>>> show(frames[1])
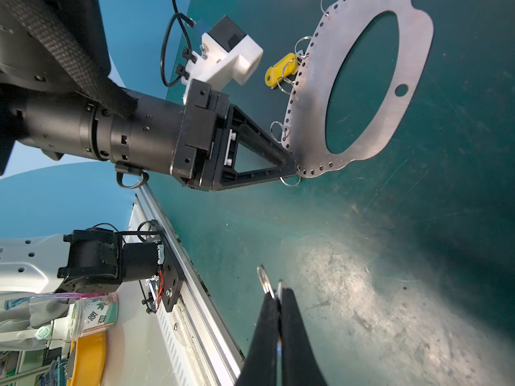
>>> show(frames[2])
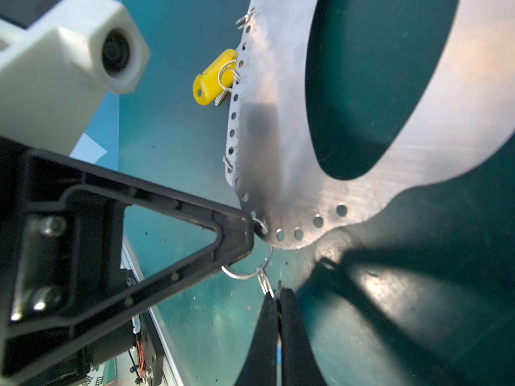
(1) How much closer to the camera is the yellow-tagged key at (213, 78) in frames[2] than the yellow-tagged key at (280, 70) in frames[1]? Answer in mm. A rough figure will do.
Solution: 84 mm
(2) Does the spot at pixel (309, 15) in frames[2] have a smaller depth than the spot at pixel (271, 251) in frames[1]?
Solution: Yes
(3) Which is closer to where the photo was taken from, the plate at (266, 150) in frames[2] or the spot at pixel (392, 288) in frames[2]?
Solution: The spot at pixel (392, 288) in frames[2]
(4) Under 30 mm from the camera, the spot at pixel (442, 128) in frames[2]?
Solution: No
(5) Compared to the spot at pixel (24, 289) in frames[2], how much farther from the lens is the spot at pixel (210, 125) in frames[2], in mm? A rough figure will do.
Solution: 121 mm
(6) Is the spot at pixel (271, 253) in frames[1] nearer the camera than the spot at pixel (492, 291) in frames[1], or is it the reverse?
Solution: The spot at pixel (492, 291) in frames[1]
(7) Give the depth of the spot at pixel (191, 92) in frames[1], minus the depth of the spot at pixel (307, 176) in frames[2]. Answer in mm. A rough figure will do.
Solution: 32 mm
